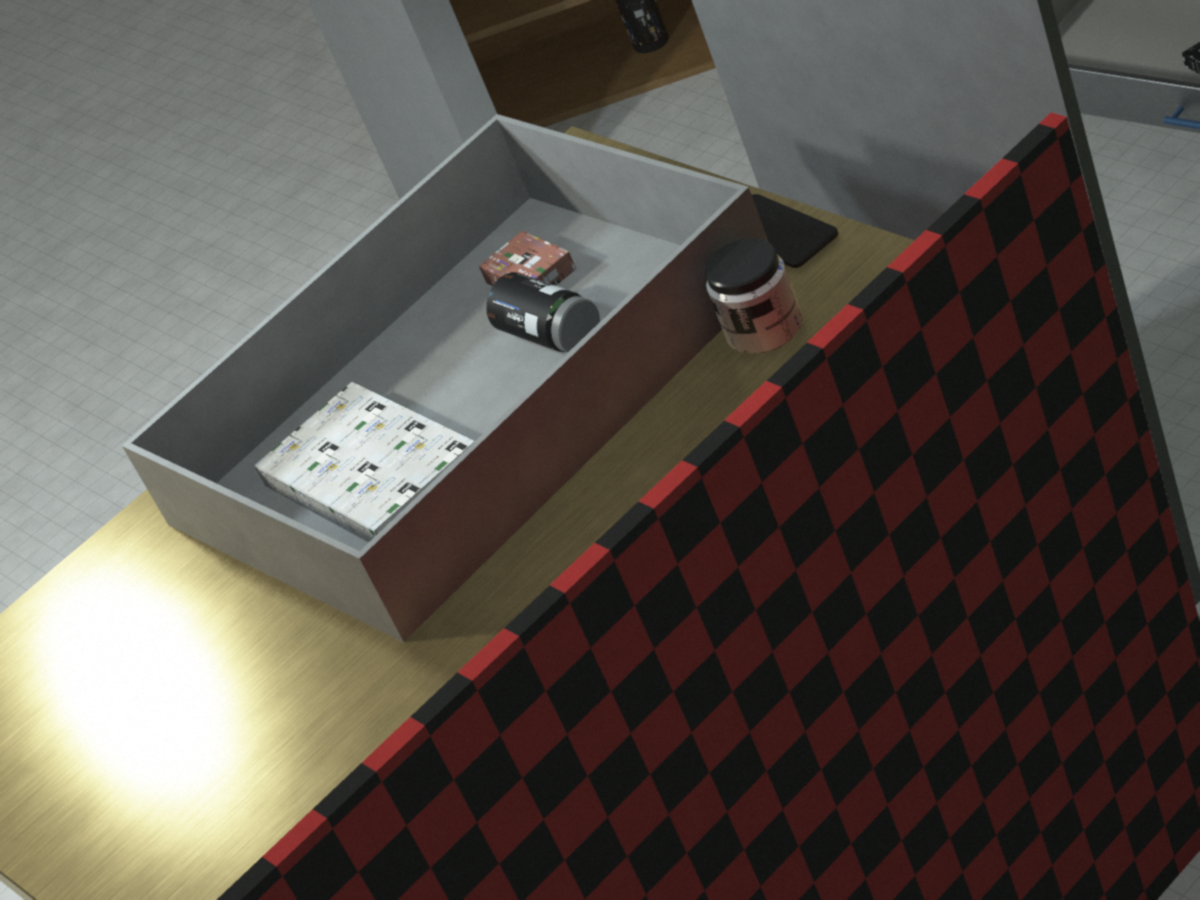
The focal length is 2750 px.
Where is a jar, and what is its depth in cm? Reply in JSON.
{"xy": [752, 296], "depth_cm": 283.6}
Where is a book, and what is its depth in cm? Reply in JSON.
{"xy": [360, 460], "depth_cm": 292.0}
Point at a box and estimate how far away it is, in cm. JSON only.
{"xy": [529, 260], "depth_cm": 309.7}
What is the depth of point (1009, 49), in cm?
302.1
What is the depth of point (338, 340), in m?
3.092
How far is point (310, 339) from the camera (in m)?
3.062
